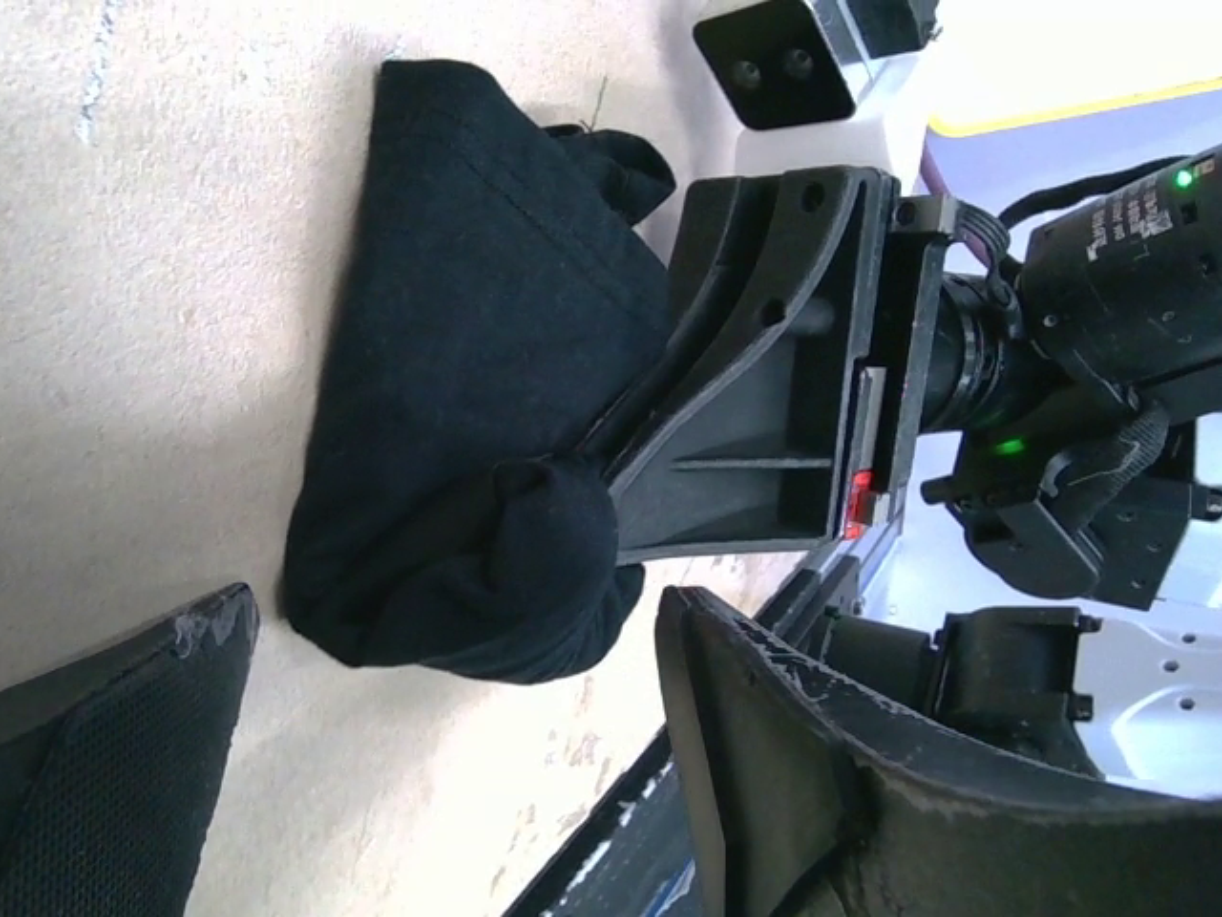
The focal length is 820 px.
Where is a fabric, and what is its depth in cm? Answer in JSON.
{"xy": [451, 574], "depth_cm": 16.6}
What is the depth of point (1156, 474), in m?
0.279
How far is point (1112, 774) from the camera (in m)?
0.378
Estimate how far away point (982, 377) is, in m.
0.262
